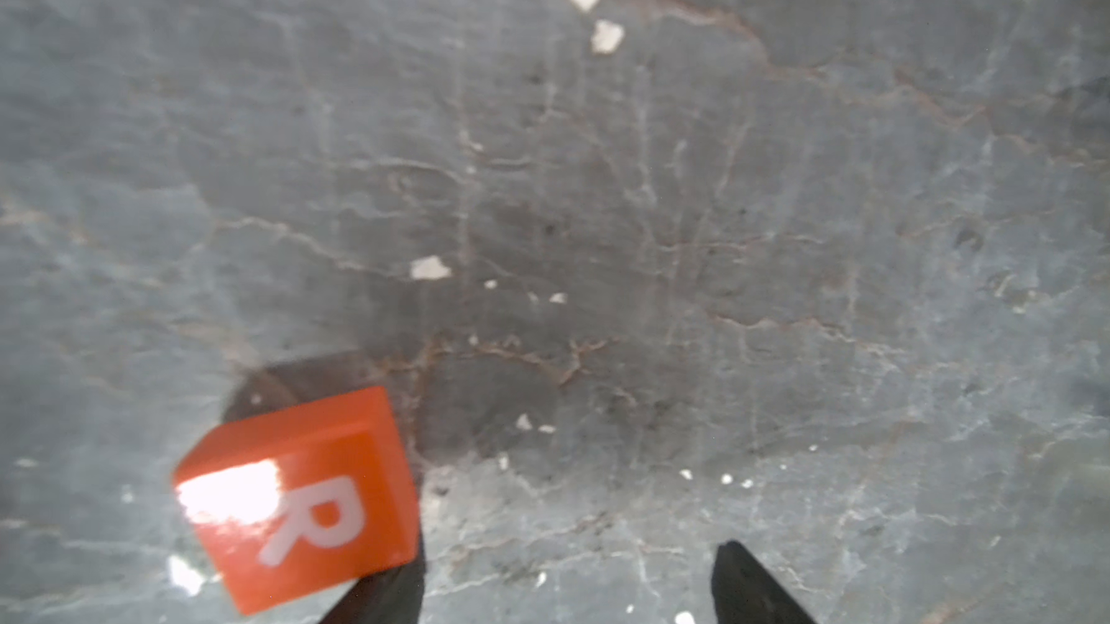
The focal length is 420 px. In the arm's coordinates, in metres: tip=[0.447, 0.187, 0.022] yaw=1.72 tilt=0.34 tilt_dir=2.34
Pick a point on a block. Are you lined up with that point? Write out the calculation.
Block: at (296, 492)
Where the gripper would land: (567, 528)
Gap right in the image ≈ -0.050 m
Gap up in the image ≈ 0.029 m
Image right, in the arm's axes = (cos(yaw), sin(yaw)) = (cos(1.72), sin(1.72)) = (-0.149, 0.989)
Image up, in the arm's axes = (-sin(yaw), cos(yaw)) = (-0.989, -0.149)
Move = gap right × image right + gap up × image up = -0.050 × (-0.149, 0.989) + 0.029 × (-0.989, -0.149) = (-0.021, -0.054) m
Target = tip + move = (0.447, 0.187) + (-0.021, -0.054) = (0.426, 0.133) m
Length of the move = √((-0.021)² + (-0.054)²) = 0.058 m
Lined up (within 0.02 m)? 0.058 ≥ 0.02, so no
